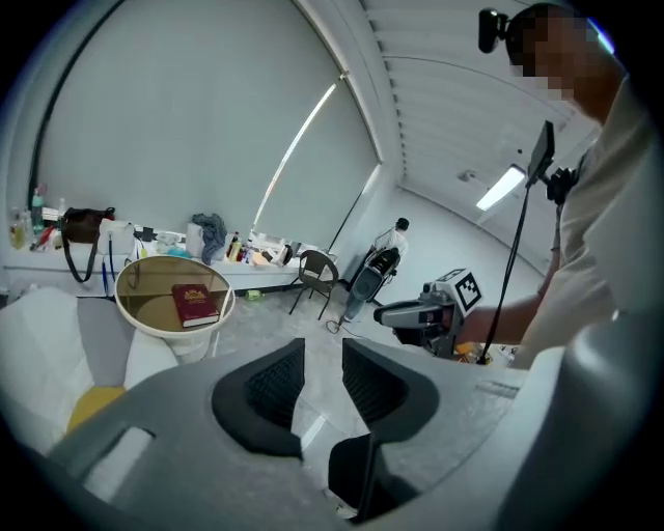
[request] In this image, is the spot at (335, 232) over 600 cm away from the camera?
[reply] Nope.
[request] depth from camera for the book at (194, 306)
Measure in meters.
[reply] 0.517
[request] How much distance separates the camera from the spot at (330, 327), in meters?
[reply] 1.844
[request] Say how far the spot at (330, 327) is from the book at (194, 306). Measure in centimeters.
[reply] 155.8
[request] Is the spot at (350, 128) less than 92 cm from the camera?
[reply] Nope.
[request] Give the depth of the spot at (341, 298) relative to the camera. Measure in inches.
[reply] 114.0
